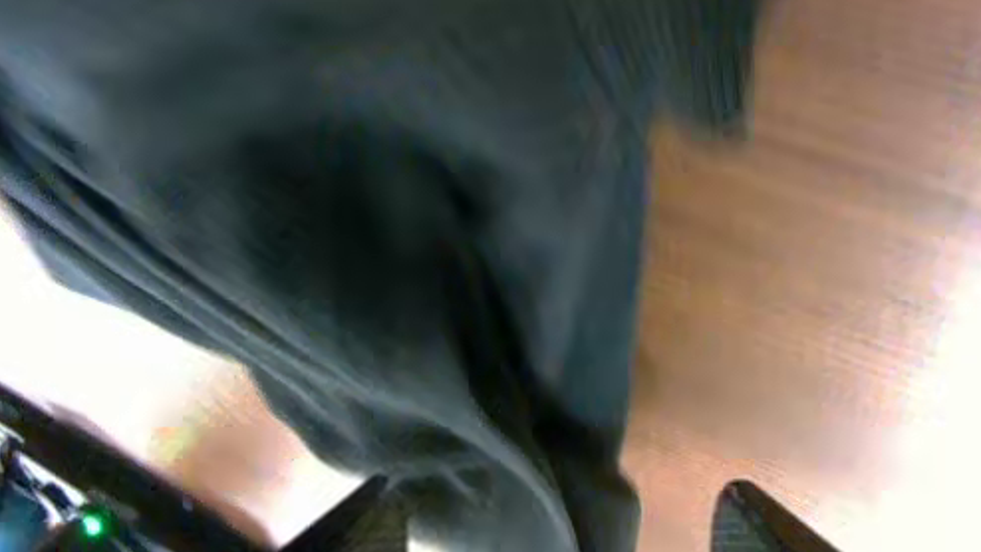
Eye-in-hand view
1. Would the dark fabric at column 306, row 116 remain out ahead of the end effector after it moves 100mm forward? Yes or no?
no
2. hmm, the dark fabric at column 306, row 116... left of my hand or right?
left
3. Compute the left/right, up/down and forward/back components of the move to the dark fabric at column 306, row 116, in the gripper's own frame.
61mm left, 42mm up, 83mm forward
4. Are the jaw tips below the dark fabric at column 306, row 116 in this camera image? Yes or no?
yes
